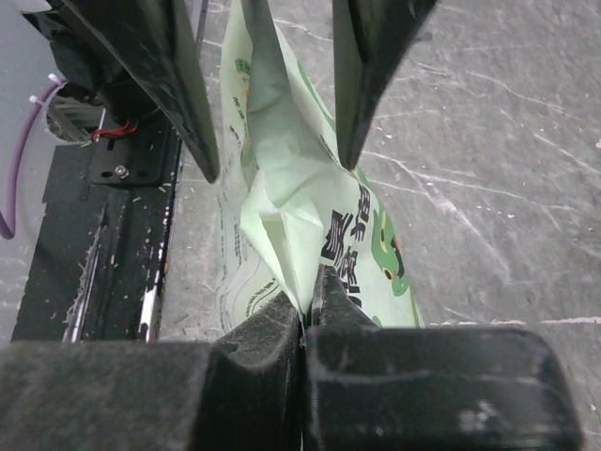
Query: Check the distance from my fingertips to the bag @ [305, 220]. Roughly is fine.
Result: 4 centimetres
